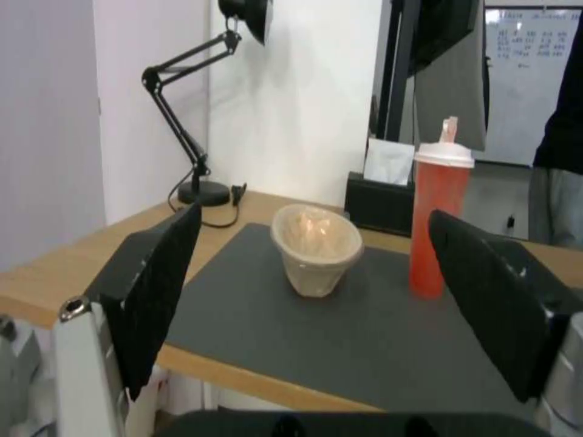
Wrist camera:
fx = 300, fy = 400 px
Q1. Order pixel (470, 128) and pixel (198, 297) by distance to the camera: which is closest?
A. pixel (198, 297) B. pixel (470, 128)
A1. A

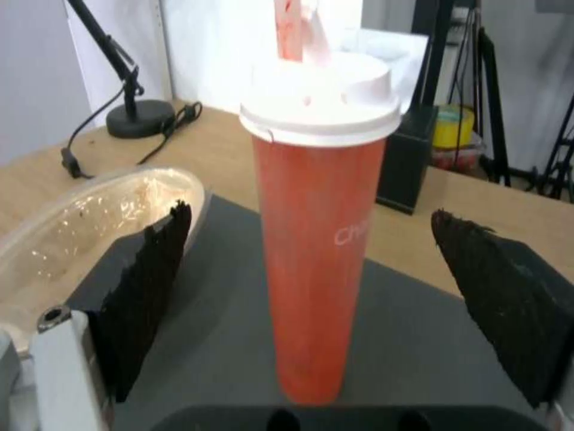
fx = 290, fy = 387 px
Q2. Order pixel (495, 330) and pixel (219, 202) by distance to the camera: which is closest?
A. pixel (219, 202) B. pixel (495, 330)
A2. B

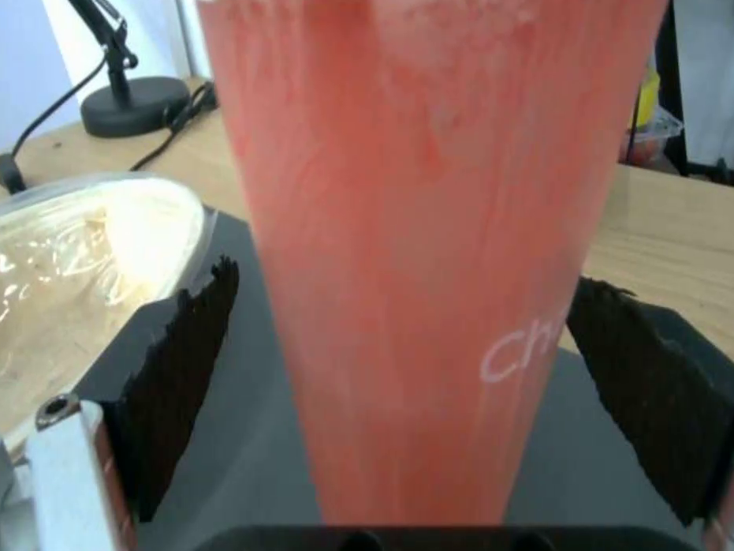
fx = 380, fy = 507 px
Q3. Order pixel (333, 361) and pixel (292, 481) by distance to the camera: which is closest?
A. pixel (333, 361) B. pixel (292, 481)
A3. A

